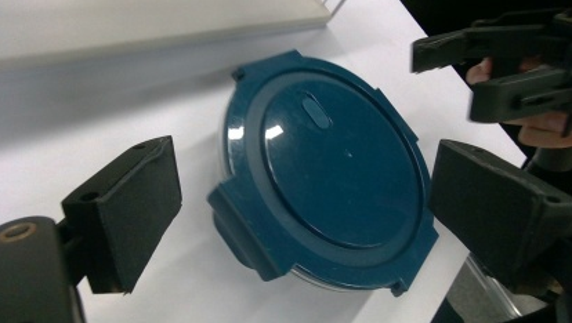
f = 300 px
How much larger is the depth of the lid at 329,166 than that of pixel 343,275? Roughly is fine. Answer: 25 millimeters
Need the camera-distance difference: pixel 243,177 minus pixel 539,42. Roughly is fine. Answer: -60 millimeters
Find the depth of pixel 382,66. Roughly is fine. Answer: 383 millimeters
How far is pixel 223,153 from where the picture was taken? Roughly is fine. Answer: 141 millimeters
